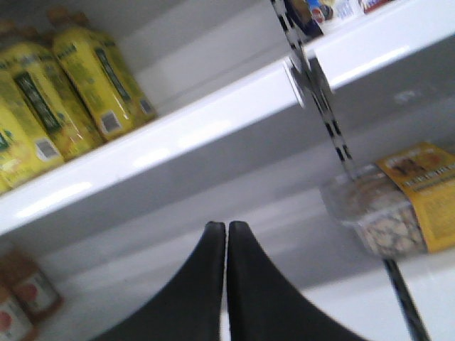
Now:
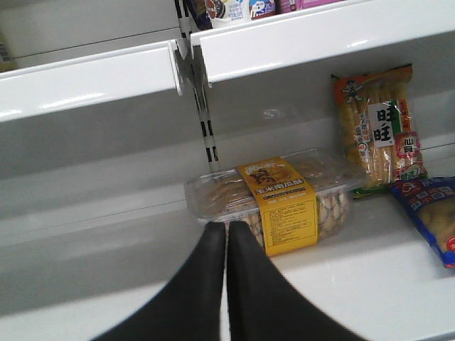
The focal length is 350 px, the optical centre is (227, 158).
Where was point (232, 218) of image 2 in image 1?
[380, 216]
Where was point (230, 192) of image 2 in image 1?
[373, 190]
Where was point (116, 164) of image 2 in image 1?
[252, 180]
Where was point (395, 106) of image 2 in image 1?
out of view
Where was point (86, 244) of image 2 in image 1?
hidden
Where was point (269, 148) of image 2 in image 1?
[408, 134]
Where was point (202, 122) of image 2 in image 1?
[327, 124]
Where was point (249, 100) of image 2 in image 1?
[374, 89]
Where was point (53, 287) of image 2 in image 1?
hidden
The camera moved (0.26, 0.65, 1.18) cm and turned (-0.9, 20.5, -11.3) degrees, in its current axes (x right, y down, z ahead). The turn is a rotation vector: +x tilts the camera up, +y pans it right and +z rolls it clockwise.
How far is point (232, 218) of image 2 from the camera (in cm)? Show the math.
Match in image 1: (380, 216)
Lens distortion: small
Without the rotation = (380, 216) rotated by (0.9, -20.5, 11.3) degrees = (234, 221)
Shift in y = 221 − 218 = 3 px, too small to triangulate
Estimated depth ≈ 44.6 cm
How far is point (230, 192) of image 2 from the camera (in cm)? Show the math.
Match in image 1: (373, 190)
Lens distortion: small
Without the rotation = (373, 190) rotated by (0.9, -20.5, 11.3) degrees = (233, 196)
Shift in y = 196 − 192 = 4 px, too small to triangulate
Estimated depth ≈ 46.6 cm
